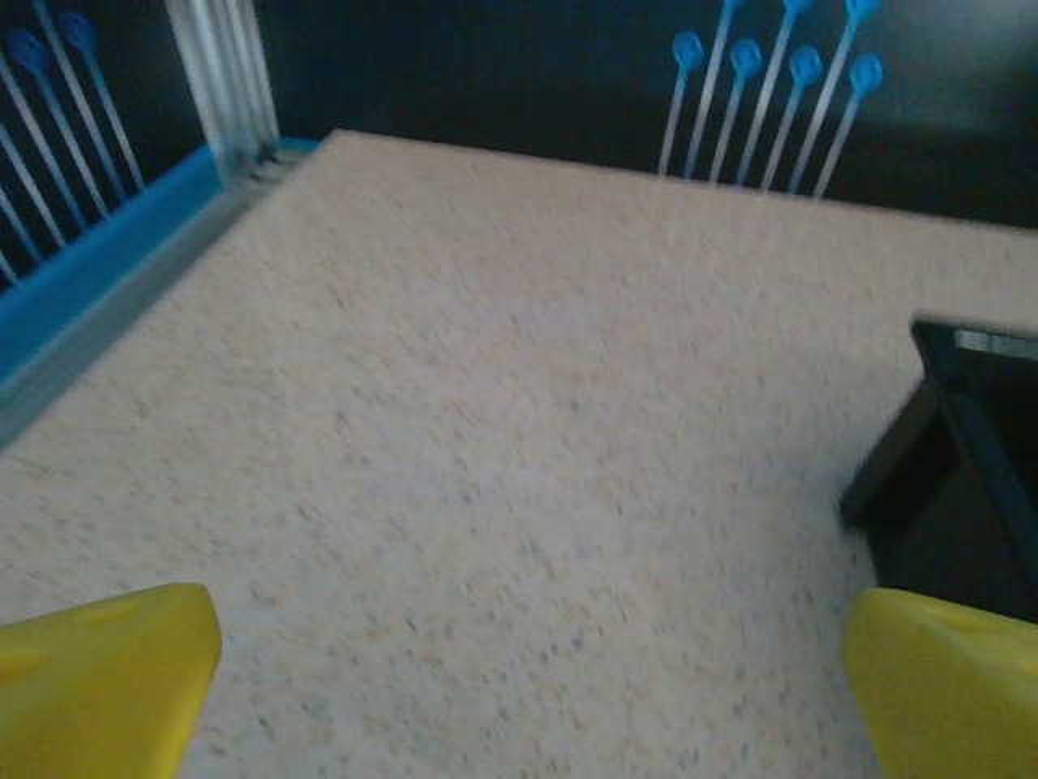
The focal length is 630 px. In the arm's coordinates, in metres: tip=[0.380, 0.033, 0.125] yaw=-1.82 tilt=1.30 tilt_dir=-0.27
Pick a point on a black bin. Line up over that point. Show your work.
Black bin: at (973, 471)
Going straight down, the gripper lands: below the image
Gap right in the image ≈ 0.125 m
Gap up in the image ≈ 0.068 m
Image right, in the arm's axes = (cos(yaw), sin(yaw)) = (cos(-1.82), sin(-1.82)) = (-0.247, -0.969)
Image up, in the arm's axes = (-sin(yaw), cos(yaw)) = (0.969, -0.247)
Move = gap right × image right + gap up × image up = 0.125 × (-0.247, -0.969) + 0.068 × (0.969, -0.247) = (0.035, -0.138) m
New position = tip + move = (0.380, 0.033) + (0.035, -0.138) = (0.415, -0.105) m
Length of the move = √(0.035² + (-0.138)²) = 0.142 m
Lined up before the move (within 0.02 m)? 0.142 ≥ 0.02, so no
